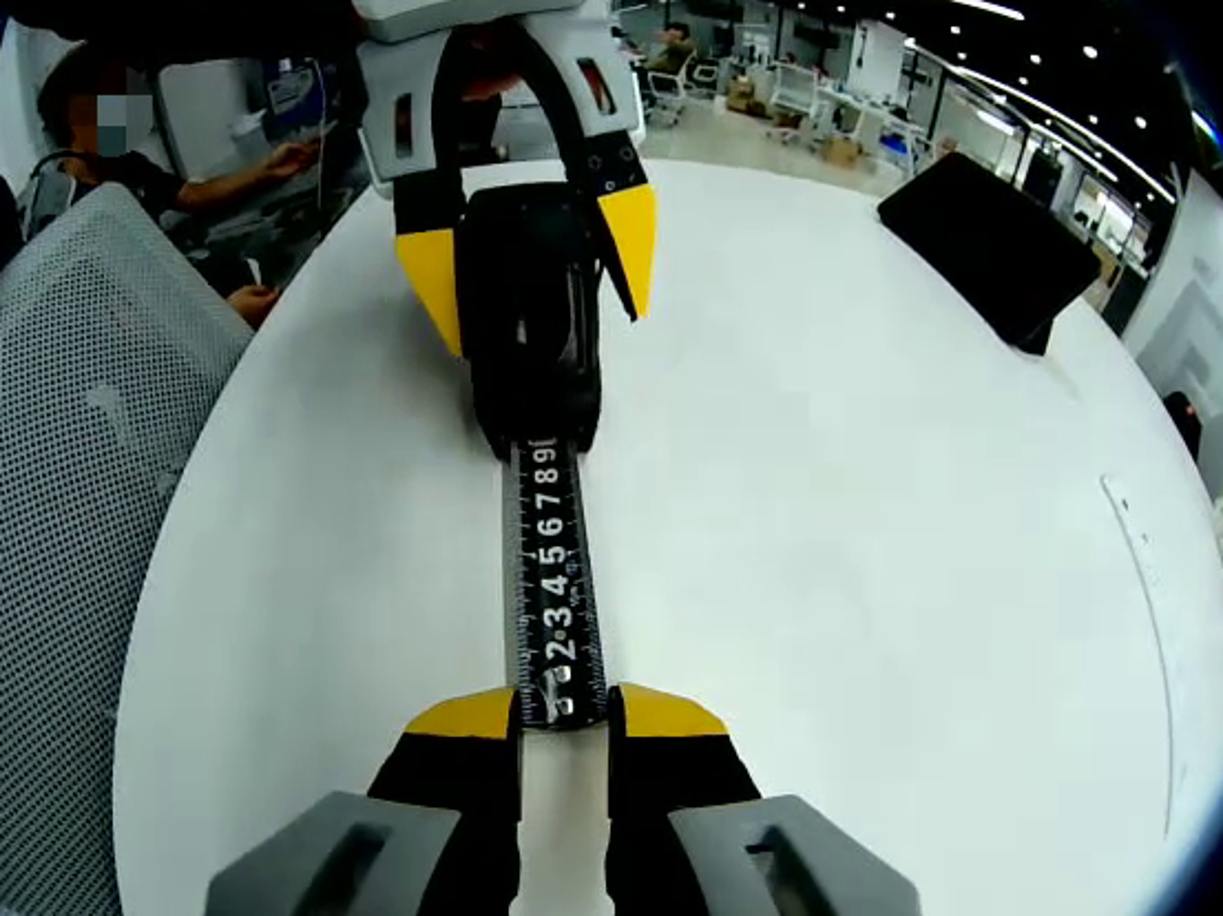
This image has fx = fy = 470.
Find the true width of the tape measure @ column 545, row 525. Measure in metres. About 0.023 m
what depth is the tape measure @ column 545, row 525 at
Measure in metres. About 0.147 m
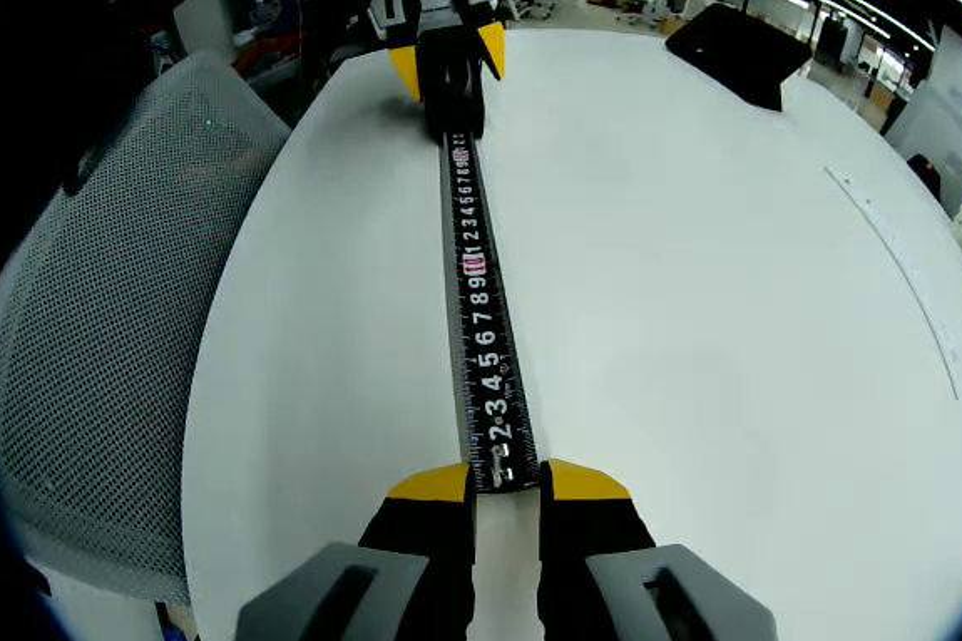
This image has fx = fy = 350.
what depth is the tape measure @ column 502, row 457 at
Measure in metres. About 0.118 m
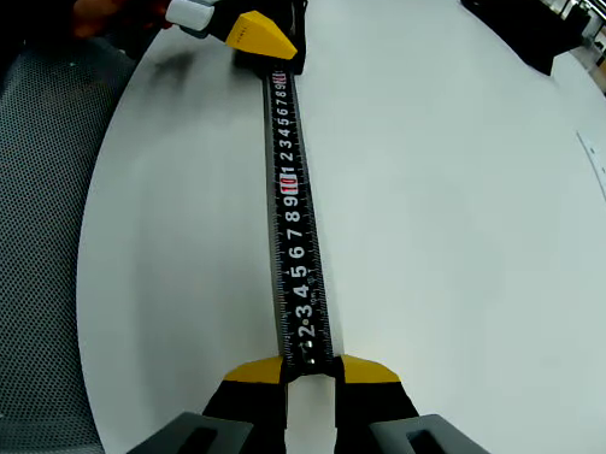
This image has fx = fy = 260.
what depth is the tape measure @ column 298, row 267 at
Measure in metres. About 0.119 m
